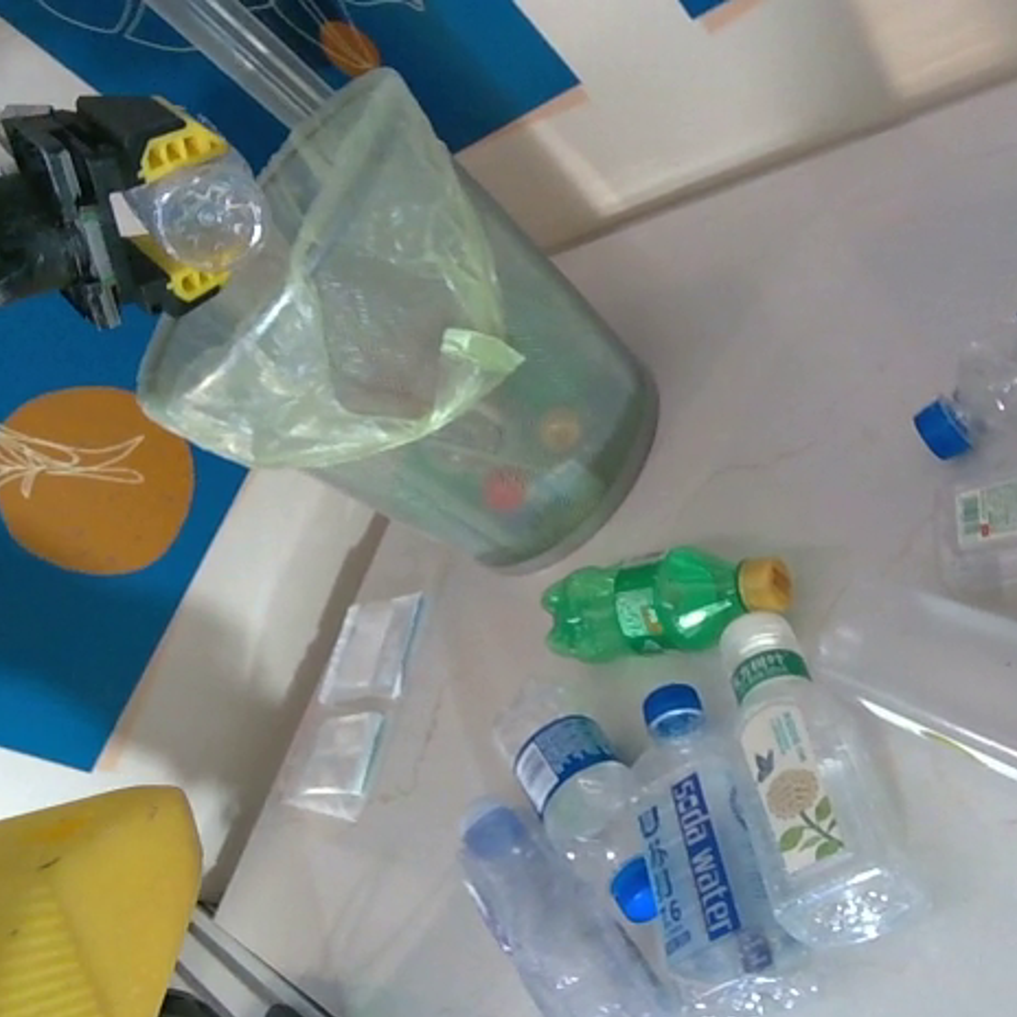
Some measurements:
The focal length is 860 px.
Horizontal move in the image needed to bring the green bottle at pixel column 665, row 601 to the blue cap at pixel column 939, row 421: right.
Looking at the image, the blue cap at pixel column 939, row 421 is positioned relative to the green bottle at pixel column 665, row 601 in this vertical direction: up.
